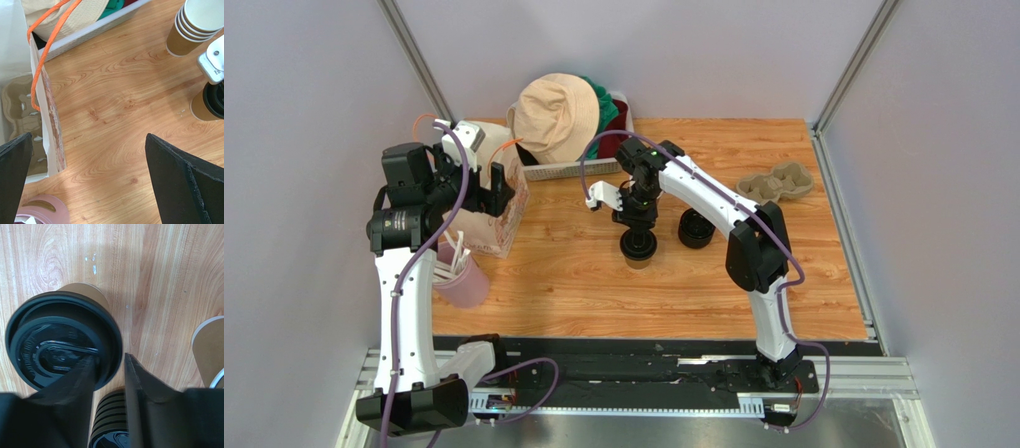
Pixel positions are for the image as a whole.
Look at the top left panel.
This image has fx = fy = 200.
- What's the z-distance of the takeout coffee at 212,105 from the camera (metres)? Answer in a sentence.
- The camera is 0.375 m from the takeout coffee at 212,105.
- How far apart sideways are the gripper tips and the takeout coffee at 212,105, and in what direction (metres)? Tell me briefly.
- Estimate: 0.230 m right.
